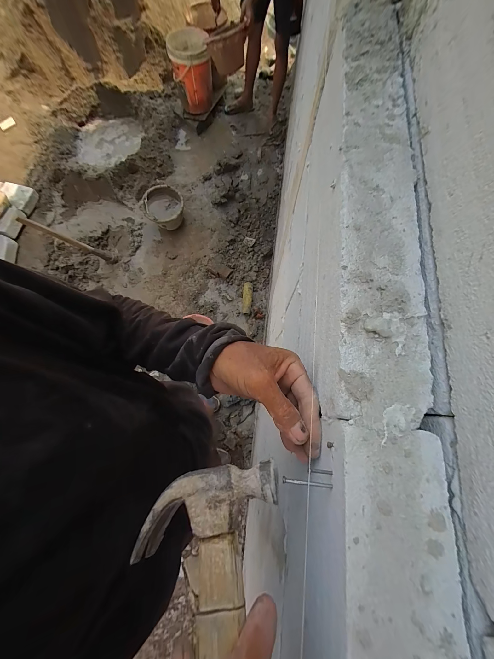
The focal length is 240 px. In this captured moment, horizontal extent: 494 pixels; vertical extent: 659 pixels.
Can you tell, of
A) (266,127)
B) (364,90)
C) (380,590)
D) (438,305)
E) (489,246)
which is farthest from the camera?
(266,127)

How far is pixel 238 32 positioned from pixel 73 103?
1.409 m

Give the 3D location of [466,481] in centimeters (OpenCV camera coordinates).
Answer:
(15.7, 10.9, 17.1)

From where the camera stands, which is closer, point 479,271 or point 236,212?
point 479,271

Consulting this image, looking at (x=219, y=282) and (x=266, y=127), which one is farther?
(x=266, y=127)

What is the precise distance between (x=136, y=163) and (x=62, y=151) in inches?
21.48

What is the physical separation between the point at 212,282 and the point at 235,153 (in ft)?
3.927

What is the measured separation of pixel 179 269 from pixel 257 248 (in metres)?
0.582

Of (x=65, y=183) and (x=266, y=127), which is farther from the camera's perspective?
(x=266, y=127)

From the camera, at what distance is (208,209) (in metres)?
1.846

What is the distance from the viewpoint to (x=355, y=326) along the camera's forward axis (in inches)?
8.18

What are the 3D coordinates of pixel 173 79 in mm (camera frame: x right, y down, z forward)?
(-598, -2042, 1960)

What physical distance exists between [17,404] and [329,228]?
446 millimetres

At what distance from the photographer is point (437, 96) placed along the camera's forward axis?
259 mm

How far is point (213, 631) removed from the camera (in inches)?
6.01

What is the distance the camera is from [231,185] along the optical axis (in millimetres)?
1838

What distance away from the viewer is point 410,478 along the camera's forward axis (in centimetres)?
17.1

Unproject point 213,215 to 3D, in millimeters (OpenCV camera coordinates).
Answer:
(-258, -865, 1828)

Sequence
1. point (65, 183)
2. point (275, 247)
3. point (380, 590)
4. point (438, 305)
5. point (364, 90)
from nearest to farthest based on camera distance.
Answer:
point (380, 590)
point (438, 305)
point (364, 90)
point (275, 247)
point (65, 183)

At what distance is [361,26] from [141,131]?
2.350 meters

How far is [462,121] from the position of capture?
8.59 inches

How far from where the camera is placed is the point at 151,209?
157.8 cm

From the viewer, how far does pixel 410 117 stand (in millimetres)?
294
